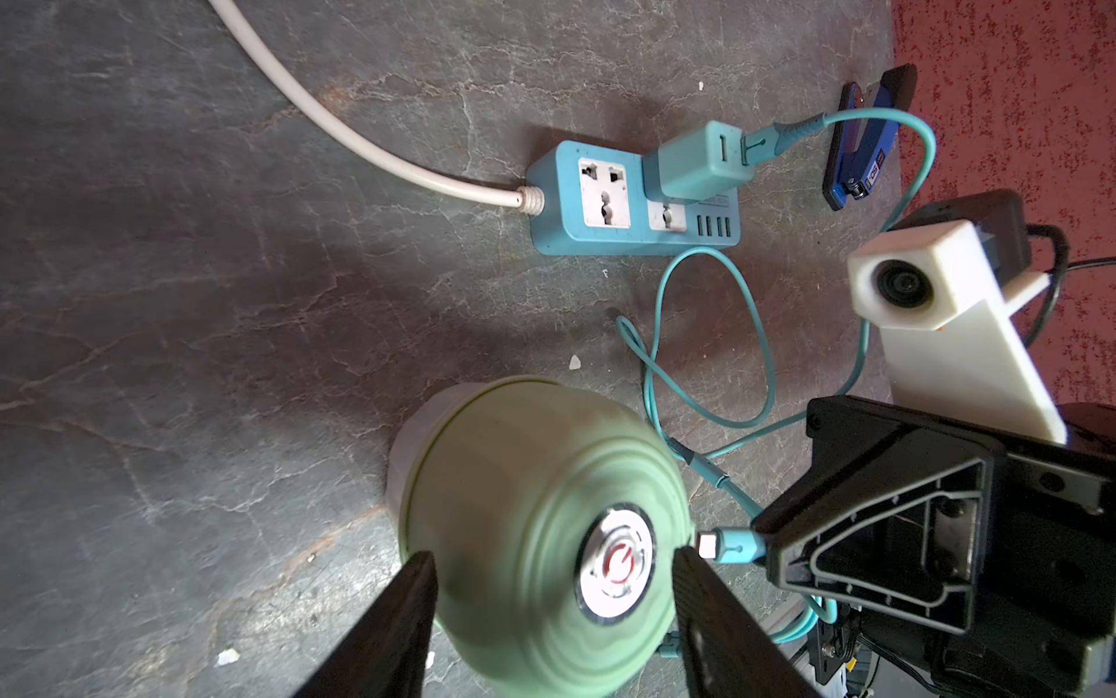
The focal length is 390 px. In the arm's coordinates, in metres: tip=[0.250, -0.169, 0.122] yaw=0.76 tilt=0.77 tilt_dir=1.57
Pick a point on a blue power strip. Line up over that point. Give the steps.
Blue power strip: pixel (564, 234)
Where the gripper would land: (554, 567)
Gap right in the image ≈ 0.061 m
Gap up in the image ≈ 0.110 m
Image right, in the arm's axes = (cos(yaw), sin(yaw)) = (cos(0.76), sin(0.76)) = (0.725, 0.689)
Image up, in the arm's axes = (-sin(yaw), cos(yaw)) = (-0.689, 0.725)
Move = gap right * image right + gap up * image up = 0.061 * (0.725, 0.689) + 0.110 * (-0.689, 0.725) = (-0.032, 0.122) m
New position = tip + move = (0.250, -0.169) + (-0.032, 0.122) = (0.218, -0.047) m
Length of the move = sqrt((-0.032)^2 + 0.122^2) = 0.126 m
Lined up to begin with (within 0.02 m)? 0.126 >= 0.02, so no
